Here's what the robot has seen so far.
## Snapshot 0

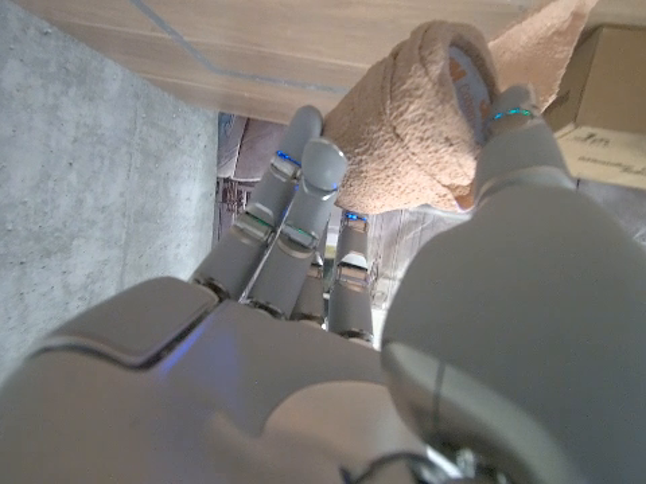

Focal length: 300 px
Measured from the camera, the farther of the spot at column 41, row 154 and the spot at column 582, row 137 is the spot at column 41, row 154.
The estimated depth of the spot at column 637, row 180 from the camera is 30 cm.
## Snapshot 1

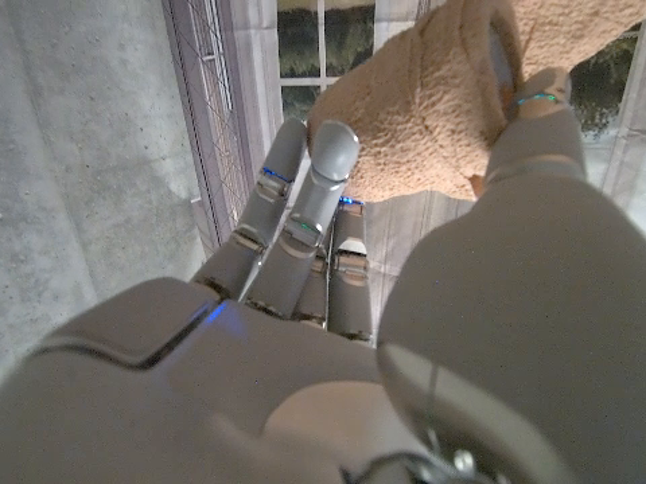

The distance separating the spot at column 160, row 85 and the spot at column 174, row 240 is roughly 33 cm.
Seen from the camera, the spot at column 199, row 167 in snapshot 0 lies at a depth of 86 cm.
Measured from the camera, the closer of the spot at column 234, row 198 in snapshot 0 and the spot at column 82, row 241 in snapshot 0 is the spot at column 82, row 241 in snapshot 0.
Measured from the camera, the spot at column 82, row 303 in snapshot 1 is 55 cm away.
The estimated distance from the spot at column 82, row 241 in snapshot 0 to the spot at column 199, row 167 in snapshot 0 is 36 cm.
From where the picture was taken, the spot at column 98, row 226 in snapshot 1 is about 57 cm away.
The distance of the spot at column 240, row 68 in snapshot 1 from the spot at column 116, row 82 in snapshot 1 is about 23 cm.
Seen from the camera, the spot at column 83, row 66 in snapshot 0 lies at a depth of 52 cm.
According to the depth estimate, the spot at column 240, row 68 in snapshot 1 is 56 cm from the camera.
